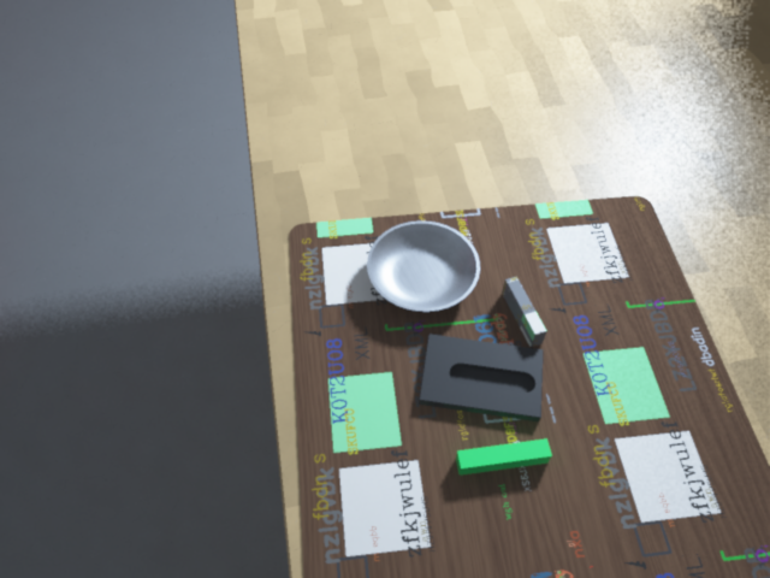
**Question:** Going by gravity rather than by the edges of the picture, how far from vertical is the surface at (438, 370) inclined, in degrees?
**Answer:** 90 degrees.

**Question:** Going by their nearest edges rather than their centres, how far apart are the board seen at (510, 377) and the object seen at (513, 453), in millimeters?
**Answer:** 22 millimeters.

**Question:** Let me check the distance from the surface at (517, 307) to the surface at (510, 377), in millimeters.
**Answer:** 68 millimeters.

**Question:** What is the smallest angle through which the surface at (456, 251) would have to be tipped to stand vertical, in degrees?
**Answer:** 51 degrees.

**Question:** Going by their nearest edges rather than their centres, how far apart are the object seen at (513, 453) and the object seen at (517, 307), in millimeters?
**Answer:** 97 millimeters.

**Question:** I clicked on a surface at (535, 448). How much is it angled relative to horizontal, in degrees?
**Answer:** 0 degrees.

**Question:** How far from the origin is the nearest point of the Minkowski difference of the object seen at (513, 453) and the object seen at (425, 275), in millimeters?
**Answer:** 137 millimeters.

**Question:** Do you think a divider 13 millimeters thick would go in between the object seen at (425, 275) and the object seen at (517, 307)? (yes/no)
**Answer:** Yes.

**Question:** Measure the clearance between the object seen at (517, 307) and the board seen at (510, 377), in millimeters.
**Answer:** 6 millimeters.

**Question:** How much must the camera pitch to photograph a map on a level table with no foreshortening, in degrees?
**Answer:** 35 degrees.

